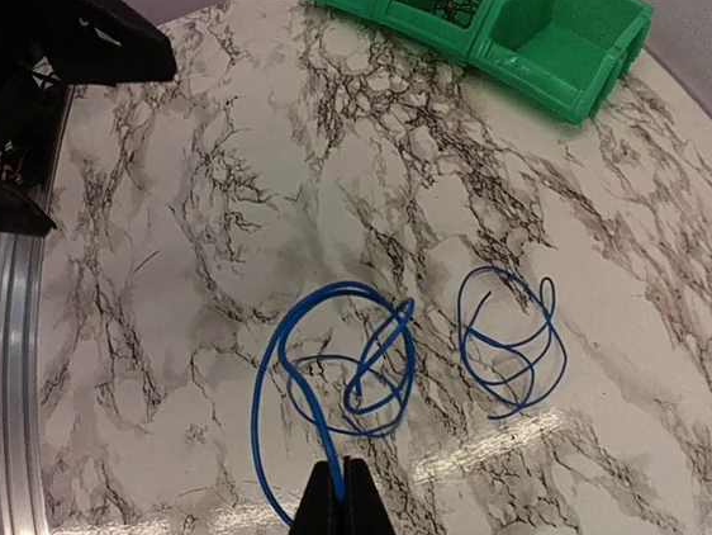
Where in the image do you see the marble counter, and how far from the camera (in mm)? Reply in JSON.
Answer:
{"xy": [197, 212], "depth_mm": 347}

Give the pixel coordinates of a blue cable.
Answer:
(346, 361)

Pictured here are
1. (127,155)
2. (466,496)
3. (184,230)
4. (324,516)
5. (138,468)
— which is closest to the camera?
(324,516)

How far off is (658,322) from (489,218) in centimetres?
15.1

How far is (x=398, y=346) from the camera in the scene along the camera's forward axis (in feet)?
0.917

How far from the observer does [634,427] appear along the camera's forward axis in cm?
23.5

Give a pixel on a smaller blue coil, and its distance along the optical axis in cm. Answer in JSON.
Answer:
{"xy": [513, 337], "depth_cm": 27.4}

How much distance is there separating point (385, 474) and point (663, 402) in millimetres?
194

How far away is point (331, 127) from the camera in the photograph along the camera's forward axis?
14.81 inches

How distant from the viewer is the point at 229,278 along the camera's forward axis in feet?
1.033

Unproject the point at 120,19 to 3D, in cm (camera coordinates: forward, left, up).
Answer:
(9.3, 6.3, 6.7)

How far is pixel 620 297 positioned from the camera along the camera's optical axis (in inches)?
10.91

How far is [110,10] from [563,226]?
12.36 inches

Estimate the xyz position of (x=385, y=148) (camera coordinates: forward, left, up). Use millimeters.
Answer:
(357, -25, 99)

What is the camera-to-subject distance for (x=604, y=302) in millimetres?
277

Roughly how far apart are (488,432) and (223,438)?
0.550 feet

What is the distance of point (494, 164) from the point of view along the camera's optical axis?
0.340 m

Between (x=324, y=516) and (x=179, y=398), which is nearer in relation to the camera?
(x=324, y=516)

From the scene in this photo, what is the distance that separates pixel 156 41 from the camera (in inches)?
3.83

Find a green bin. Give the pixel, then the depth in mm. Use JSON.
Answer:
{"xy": [575, 32], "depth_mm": 410}

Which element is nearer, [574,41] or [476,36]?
[476,36]
